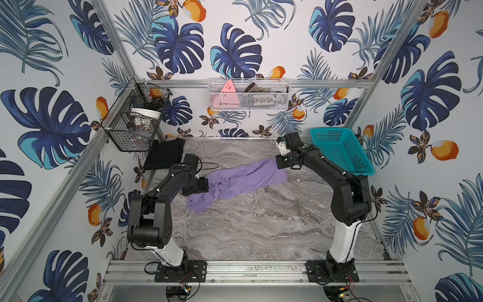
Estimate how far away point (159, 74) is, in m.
0.94
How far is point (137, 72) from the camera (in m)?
0.93
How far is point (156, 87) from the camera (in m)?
0.94
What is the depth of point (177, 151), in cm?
113.2
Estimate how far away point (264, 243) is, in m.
0.84
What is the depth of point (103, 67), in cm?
75.6
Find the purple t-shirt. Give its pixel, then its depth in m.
(223, 183), 1.020 m
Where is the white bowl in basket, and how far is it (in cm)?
(148, 113), 81.4 cm
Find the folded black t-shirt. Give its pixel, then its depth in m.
(169, 150), 1.138 m
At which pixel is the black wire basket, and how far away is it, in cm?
(131, 126), 94.8 cm
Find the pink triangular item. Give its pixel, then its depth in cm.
(228, 98), 88.3 cm
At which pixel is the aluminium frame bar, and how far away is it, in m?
(258, 82), 0.942 m
